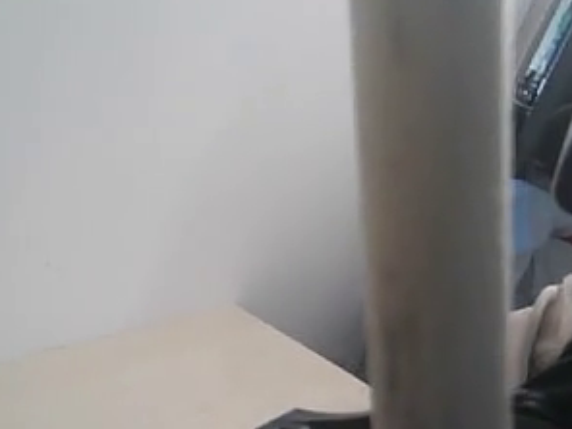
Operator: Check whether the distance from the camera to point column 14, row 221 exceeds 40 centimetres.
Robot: yes
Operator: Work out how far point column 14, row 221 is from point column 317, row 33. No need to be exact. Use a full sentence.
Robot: The distance from point column 14, row 221 to point column 317, row 33 is 35 centimetres.
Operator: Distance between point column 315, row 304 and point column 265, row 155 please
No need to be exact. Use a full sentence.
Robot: distance from point column 315, row 304 to point column 265, row 155 is roughly 34 centimetres
